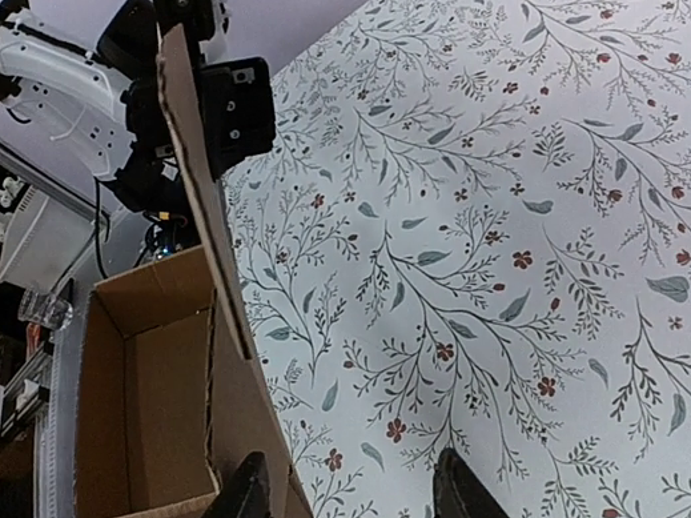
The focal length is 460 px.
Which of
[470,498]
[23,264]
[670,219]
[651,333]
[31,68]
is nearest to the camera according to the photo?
[470,498]

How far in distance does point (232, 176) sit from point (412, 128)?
305 mm

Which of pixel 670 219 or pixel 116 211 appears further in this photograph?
pixel 116 211

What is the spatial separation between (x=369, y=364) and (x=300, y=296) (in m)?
0.12

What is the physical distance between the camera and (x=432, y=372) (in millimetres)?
349

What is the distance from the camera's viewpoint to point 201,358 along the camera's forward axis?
265 millimetres

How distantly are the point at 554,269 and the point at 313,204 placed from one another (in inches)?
11.37

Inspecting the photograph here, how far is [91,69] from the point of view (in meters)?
0.36

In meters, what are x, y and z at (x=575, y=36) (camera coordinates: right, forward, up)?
(0.248, 0.404, 0.236)

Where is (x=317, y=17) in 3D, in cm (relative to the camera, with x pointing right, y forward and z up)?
(-5.0, 72.3, 42.3)

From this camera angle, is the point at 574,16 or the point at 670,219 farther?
the point at 574,16

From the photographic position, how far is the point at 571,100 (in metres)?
0.38

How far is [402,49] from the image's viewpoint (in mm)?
565

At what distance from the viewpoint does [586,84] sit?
37.4 centimetres

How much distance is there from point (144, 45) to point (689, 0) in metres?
0.54

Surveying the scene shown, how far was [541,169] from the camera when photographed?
0.37 meters

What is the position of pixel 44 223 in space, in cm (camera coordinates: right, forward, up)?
(-65.5, 83.9, 7.1)

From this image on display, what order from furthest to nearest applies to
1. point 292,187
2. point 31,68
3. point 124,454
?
point 292,187, point 31,68, point 124,454

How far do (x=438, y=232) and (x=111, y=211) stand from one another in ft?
2.52

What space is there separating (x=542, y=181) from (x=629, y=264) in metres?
0.11

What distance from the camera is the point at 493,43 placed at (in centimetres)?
47.2

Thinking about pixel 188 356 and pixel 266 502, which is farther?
pixel 188 356

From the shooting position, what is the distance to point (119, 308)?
278 millimetres
